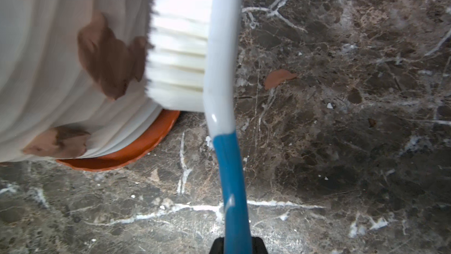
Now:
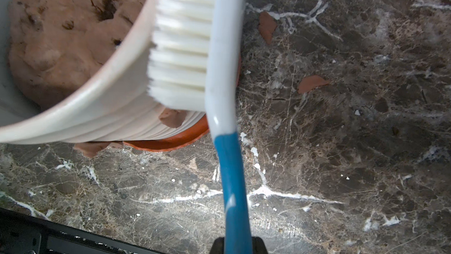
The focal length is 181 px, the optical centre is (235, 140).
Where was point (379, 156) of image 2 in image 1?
[357, 151]
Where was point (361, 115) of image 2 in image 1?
[334, 108]
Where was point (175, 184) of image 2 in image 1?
[135, 200]
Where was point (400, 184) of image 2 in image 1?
[383, 181]
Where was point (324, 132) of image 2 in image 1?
[296, 129]
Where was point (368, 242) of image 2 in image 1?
[356, 251]
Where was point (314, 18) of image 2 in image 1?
[276, 12]
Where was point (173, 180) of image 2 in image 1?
[133, 196]
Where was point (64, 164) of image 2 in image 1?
[8, 187]
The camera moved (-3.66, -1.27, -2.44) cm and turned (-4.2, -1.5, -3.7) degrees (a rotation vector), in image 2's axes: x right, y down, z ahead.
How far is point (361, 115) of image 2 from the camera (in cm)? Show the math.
In image 1: (334, 108)
Lens distortion: small
Corrected for the turn = (334, 108) rotated by (4.2, 1.5, 3.7) degrees = (344, 100)
Parallax in x = 344 - 361 = -17 px
Pixels from centre = 344 - 235 = 109 px
Depth = (focal length * move right - pixels from centre * move ahead) / parallax = (181 * (-3.66) - 109 * (-2.44)) / (-17) = (-662.46 - (-265.96)) / (-17) = -396.5 / (-17) = 23.3 cm
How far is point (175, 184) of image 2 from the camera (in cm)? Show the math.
In image 1: (135, 200)
Lens distortion: small
Corrected for the turn = (135, 200) rotated by (4.2, 1.5, 3.7) degrees = (140, 179)
Parallax in x = 140 - 175 = -35 px
Pixels from centre = 140 - 235 = -95 px
Depth = (focal length * move right - pixels from centre * move ahead) / parallax = (181 * (-3.66) - (-95) * (-2.44)) / (-35) = (-662.46 - 231.8) / (-35) = -894.26 / (-35) = 25.6 cm
